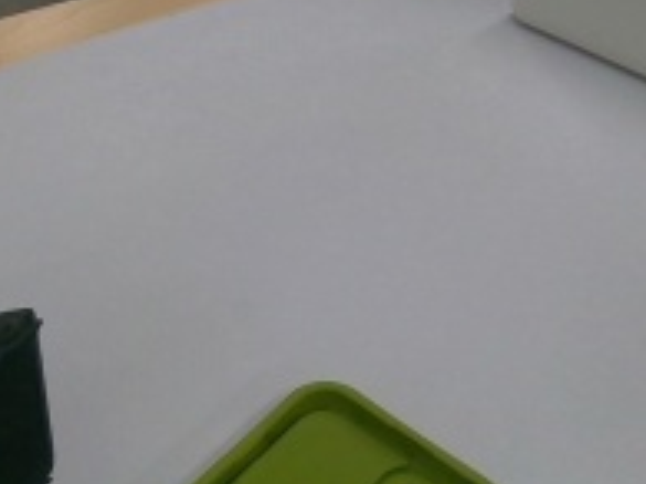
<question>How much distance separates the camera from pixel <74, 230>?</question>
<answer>11.4 inches</answer>
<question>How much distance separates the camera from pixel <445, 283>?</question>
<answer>11.0 inches</answer>
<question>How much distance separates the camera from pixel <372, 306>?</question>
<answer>10.6 inches</answer>
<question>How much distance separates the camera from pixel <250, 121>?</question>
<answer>14.1 inches</answer>
